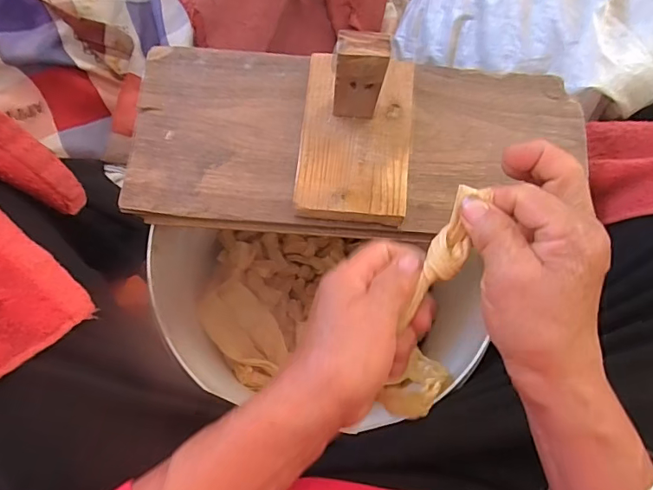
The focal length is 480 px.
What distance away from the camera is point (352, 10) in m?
0.74

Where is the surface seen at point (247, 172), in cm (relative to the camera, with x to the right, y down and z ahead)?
(-6.6, -6.1, 40.7)

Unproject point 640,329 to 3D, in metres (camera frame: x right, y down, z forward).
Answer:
(0.224, 0.060, 0.346)

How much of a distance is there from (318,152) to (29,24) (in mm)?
474

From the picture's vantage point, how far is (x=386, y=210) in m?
0.38

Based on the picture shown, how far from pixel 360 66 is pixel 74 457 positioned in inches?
12.66

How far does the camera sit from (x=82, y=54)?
0.61m

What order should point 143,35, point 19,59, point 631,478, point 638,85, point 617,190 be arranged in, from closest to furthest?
point 631,478
point 617,190
point 638,85
point 19,59
point 143,35

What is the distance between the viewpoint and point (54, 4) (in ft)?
1.90

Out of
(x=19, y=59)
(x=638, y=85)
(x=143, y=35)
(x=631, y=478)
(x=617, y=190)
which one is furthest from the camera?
(x=143, y=35)

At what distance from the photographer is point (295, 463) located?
262 millimetres

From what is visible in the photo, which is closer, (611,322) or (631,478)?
(631,478)

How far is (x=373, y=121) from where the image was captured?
0.40m

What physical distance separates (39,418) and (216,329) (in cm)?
19.2

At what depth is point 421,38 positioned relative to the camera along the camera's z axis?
2.189ft

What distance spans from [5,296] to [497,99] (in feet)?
1.33

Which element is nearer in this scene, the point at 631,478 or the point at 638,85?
the point at 631,478

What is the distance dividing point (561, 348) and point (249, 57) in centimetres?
34.5

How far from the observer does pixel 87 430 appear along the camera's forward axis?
0.33 meters

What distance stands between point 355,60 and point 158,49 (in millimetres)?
221

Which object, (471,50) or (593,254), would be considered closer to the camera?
(593,254)

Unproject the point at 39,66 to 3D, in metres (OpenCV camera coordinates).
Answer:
(-0.358, -0.223, 0.604)

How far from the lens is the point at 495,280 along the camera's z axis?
25.7 centimetres
